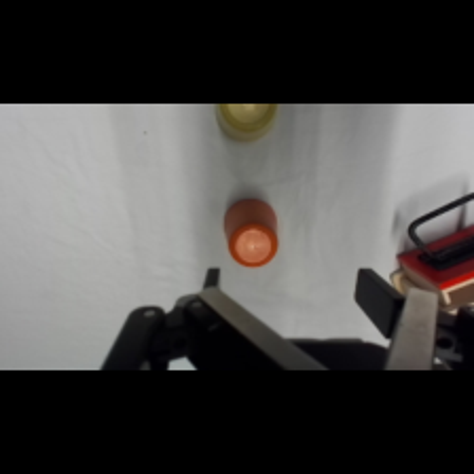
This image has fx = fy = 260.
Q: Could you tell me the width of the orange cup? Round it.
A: 0.06m.
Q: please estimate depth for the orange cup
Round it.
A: 0.29m.
